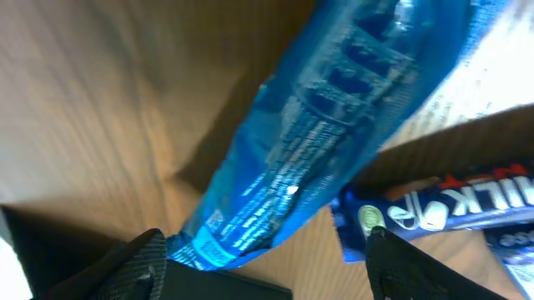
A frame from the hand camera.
**Does sliding the blue wrapper located at [479, 199] across to the blue packet located at [370, 58] bring it closer to the camera or take it farther from the camera?
1: closer
2: farther**
1

**If the robot picked up the blue packet located at [370, 58], would it need to carry it left or right to reach the blue wrapper located at [479, 199]?
1: right
2: left**
1

**Which vertical direction in the image is the blue packet located at [370, 58] from the blue wrapper located at [479, 199]? Choose up or down.
1: down
2: up**
2

